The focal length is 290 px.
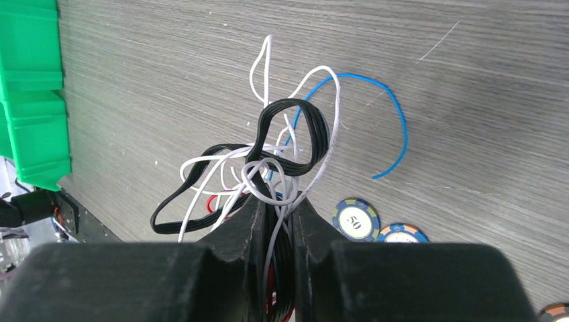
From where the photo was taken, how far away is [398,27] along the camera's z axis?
0.614 feet

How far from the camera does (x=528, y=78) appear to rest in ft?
0.52

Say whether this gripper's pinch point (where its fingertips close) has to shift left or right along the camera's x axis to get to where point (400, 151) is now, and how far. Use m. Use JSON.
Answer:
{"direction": "right", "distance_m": 0.084}

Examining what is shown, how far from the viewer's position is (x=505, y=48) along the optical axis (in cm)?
16.0

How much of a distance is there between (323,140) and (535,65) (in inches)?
5.14

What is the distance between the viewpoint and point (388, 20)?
7.45 inches

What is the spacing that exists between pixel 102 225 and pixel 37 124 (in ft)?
0.66

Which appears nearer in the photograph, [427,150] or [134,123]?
[427,150]

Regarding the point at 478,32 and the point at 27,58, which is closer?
the point at 478,32

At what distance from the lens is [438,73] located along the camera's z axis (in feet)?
0.59

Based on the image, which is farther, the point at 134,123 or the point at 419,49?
the point at 134,123

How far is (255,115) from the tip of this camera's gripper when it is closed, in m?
0.14

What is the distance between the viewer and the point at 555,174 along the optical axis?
0.16 m

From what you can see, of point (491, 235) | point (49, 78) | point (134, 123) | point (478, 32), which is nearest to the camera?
point (478, 32)

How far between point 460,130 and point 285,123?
5.18 inches

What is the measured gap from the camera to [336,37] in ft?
0.69

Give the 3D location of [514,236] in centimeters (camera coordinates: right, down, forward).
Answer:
(14.3, 4.7, 18.0)

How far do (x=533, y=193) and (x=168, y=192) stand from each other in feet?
1.21

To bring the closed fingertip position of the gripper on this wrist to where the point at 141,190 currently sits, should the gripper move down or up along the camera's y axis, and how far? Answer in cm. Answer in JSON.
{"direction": "down", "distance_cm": 2.4}

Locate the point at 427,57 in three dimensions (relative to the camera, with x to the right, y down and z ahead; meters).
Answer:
(0.089, -0.066, 0.182)

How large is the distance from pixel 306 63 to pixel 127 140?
0.998 ft

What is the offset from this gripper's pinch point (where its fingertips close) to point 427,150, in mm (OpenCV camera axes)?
(99, -25, 46)

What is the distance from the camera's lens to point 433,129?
190 mm

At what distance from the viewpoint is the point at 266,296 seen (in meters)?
0.10

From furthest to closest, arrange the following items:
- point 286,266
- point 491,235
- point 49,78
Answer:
1. point 49,78
2. point 491,235
3. point 286,266

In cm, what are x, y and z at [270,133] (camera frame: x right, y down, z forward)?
(-1.4, -2.6, 26.3)

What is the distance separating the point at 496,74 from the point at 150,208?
0.42m
